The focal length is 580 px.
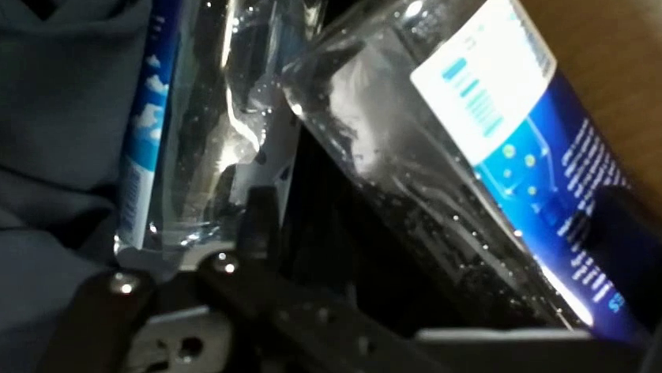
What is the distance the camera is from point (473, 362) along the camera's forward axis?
3.66 inches

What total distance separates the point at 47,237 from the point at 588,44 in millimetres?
177

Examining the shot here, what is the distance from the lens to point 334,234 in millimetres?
208

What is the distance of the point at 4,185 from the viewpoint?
0.541 feet

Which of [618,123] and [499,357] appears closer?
[499,357]

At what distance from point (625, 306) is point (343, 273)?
0.09m

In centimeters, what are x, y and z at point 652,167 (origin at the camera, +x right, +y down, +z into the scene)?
(10.4, -0.6, 18.8)

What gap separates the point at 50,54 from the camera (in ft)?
0.56

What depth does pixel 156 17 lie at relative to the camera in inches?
7.73

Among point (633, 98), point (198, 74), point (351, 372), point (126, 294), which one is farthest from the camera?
point (198, 74)

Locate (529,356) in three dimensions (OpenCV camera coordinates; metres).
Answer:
(0.032, 0.027, 0.095)

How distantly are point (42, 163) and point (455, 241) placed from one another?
0.13 meters

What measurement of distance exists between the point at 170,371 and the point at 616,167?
13.9 centimetres

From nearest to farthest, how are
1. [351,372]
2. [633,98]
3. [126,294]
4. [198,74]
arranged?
[351,372]
[126,294]
[633,98]
[198,74]

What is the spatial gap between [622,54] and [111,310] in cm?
15.9

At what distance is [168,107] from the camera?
0.20m

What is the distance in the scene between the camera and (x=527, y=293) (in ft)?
0.54

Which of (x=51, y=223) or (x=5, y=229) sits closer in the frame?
(x=5, y=229)

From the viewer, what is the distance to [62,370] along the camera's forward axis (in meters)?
0.09

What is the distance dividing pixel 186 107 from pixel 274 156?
0.04 m

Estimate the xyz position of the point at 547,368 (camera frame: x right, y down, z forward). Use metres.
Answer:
(0.034, 0.028, 0.092)

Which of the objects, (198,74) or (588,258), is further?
(198,74)

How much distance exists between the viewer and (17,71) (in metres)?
0.17
